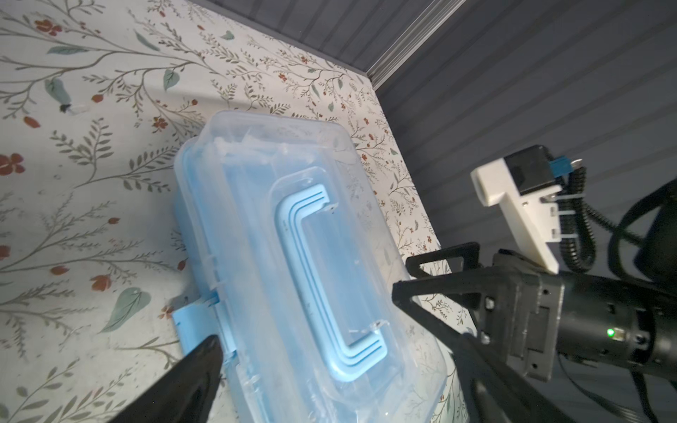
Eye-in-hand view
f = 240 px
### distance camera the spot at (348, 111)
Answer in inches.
20.0in.

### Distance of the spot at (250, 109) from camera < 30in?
Yes.

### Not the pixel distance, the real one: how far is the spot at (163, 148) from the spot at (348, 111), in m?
0.360m.

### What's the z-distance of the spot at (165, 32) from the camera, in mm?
288mm.

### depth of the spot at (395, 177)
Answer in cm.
54.5cm.

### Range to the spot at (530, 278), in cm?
13.9cm.

